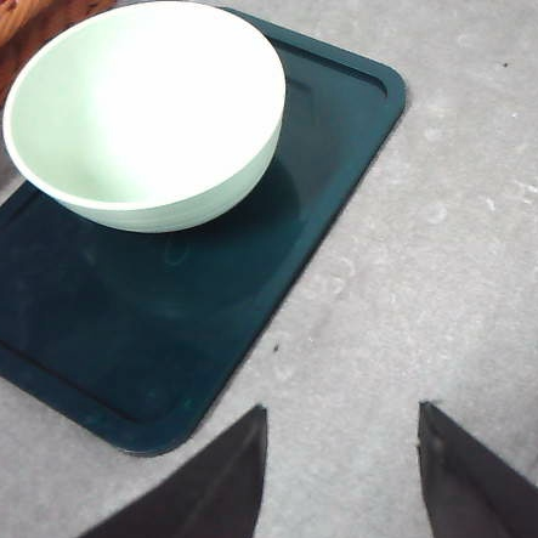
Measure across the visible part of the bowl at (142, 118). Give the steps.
Physical span ≈ 12.8 cm
Edge pixels: (4, 116), (281, 116)
Span in pixels = 281 − 4 = 277 px
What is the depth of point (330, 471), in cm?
24.6
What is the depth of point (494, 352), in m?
0.271
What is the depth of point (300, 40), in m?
0.359
